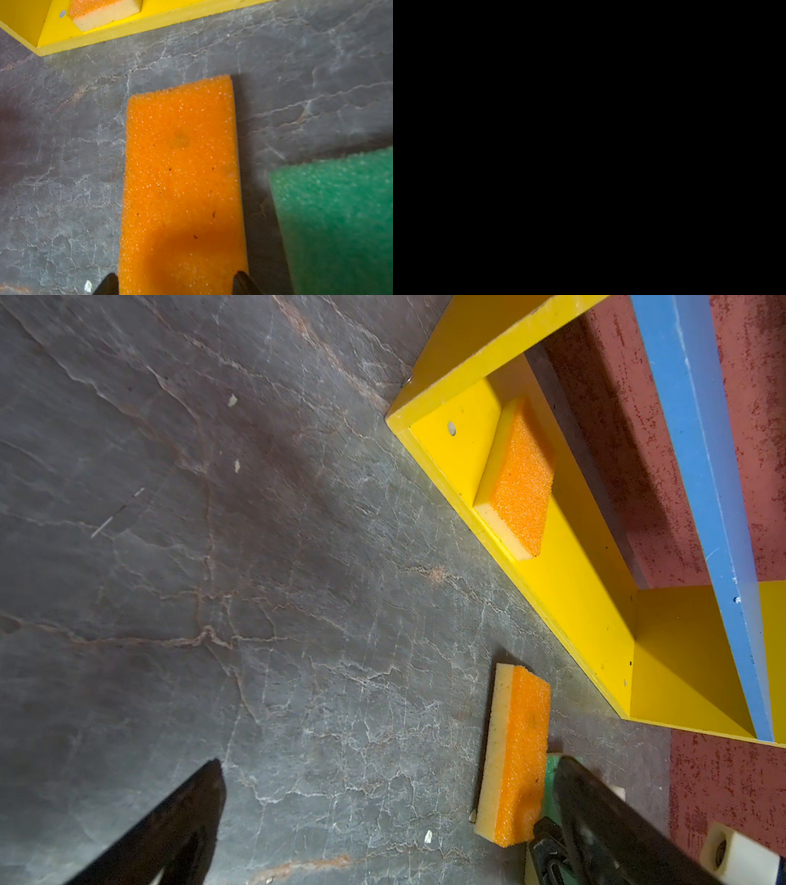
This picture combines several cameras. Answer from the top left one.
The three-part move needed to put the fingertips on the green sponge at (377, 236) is 0.081 metres right, 0.027 metres up and 0.001 metres back.
